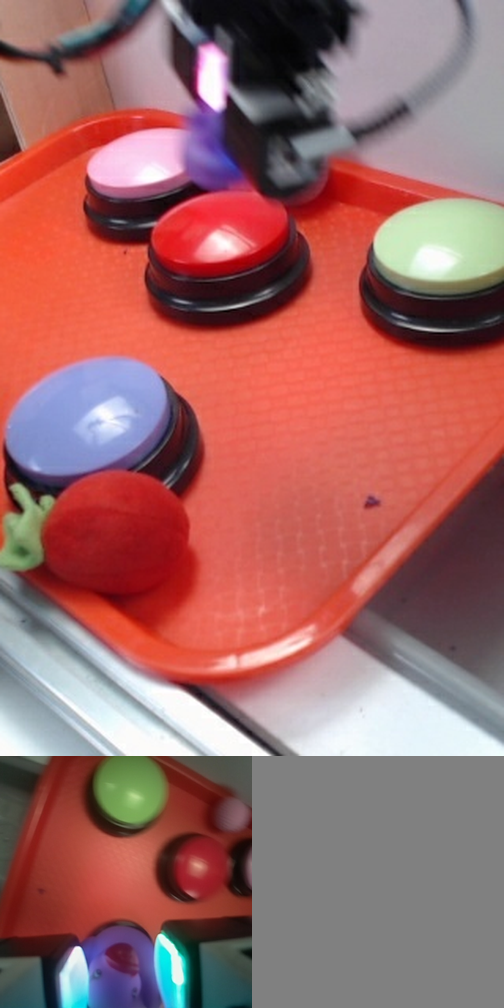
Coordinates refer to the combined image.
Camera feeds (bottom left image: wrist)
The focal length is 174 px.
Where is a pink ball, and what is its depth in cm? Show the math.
Position in the image: (230, 814)
Endpoints: (221, 830), (241, 802)
Size in the image = sqrt((241 - 221)^2 + (830 - 802)^2) = 34 px
Actual size ≈ 3.9 cm
Depth = focal length * actual size / size in the image = 174 * 3.9 / 34 = 20.0 cm
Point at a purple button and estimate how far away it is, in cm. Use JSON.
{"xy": [119, 934], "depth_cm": 17.8}
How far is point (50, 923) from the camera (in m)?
0.190
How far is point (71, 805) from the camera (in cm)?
17.9
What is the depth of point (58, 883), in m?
0.186
